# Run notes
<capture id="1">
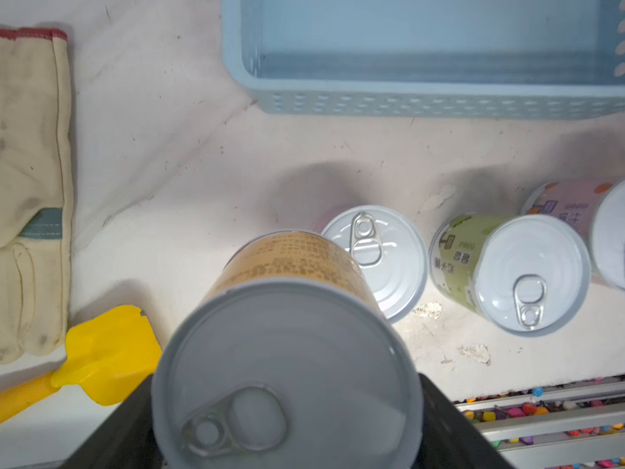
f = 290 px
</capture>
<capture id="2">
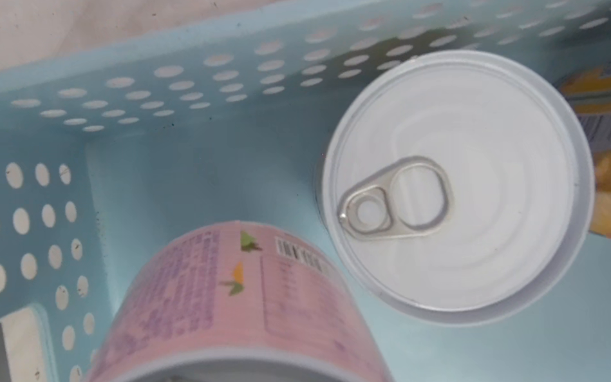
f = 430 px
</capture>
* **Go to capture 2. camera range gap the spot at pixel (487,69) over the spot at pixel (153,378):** 68 mm
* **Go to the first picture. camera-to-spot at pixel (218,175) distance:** 237 mm
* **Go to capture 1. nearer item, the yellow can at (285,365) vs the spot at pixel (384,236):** The yellow can at (285,365)
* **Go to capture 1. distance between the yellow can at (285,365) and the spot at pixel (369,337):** 24 mm
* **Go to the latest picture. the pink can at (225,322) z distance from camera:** 74 mm
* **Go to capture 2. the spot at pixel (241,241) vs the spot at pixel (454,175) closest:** The spot at pixel (241,241)
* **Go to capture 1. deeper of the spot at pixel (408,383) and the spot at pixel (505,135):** The spot at pixel (505,135)
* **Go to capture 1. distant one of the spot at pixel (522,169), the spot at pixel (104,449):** The spot at pixel (522,169)
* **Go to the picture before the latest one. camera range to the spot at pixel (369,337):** 81 mm
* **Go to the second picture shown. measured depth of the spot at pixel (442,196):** 137 mm
